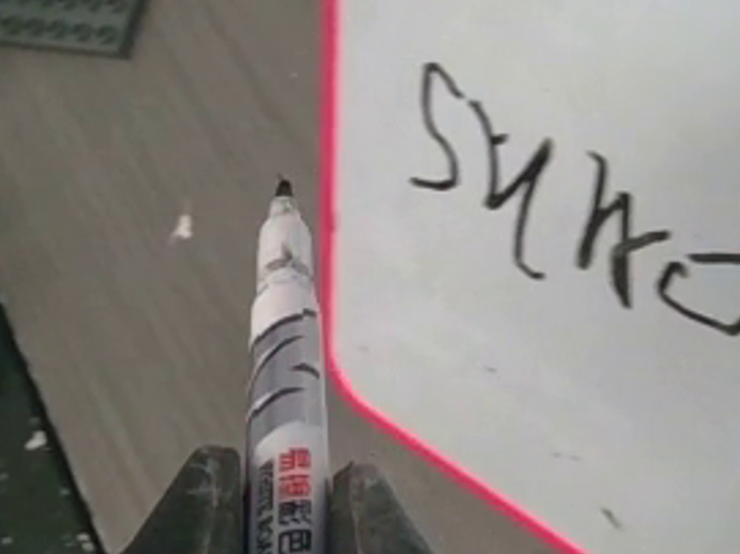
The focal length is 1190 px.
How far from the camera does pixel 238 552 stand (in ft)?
0.38

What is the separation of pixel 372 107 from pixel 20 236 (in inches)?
10.35

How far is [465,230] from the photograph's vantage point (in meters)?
0.36

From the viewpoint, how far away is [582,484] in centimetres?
37.3

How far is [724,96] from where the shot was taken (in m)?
0.28

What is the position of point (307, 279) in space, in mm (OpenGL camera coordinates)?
(-9, -1, -173)

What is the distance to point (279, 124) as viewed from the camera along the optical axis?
0.52 m

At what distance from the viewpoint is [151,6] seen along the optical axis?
1.860ft

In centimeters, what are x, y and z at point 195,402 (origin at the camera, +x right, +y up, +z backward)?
(-7.5, -5.4, -49.9)

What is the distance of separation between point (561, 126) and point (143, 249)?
0.26m

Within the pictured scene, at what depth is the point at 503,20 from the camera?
31.6 centimetres

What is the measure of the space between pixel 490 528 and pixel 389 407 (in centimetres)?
5.7

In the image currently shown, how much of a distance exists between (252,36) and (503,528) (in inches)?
9.77

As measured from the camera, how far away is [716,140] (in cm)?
28.7

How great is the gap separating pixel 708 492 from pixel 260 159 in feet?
0.84

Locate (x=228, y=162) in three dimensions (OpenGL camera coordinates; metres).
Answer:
(-0.063, 0.050, -0.524)

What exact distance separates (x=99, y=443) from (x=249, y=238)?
0.368ft

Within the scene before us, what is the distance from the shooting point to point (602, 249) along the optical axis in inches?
12.85
